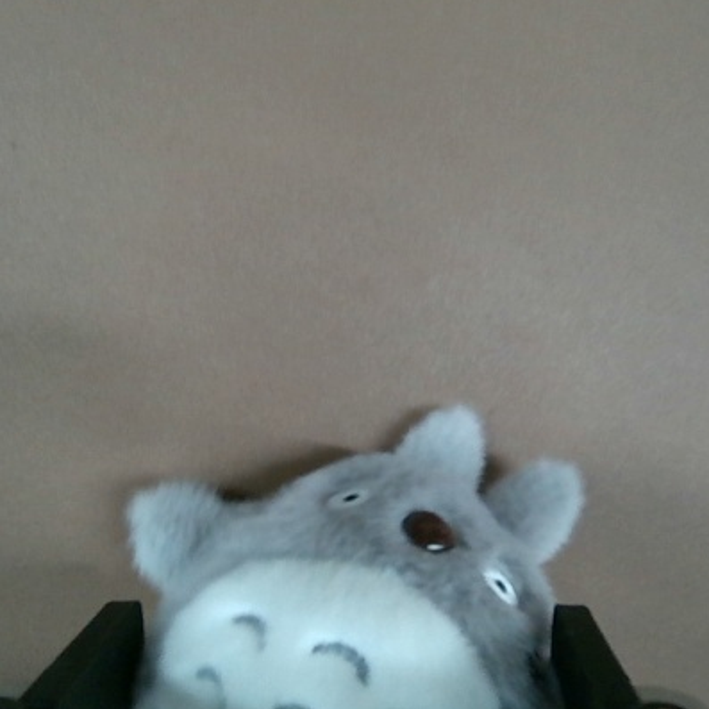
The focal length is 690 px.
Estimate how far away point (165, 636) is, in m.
0.133
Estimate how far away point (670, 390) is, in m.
0.200
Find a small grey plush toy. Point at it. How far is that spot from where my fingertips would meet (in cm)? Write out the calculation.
Where the fingertips would meet: pixel (348, 644), depth ≈ 16.4 cm
Small grey plush toy: pixel (347, 652), depth ≈ 12.1 cm
Ahead = object depth − fingertip depth = 12.1 − 16.4 = -4.3 cm
Right of the fingertips ≈ 0.3 cm
Down from the fingertips ≈ -1.5 cm
Distance = √(ahead² + right² + down²) = √((-4.3)² + 0.3² + (-1.5)²) = 4.6 cm
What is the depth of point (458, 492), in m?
0.156
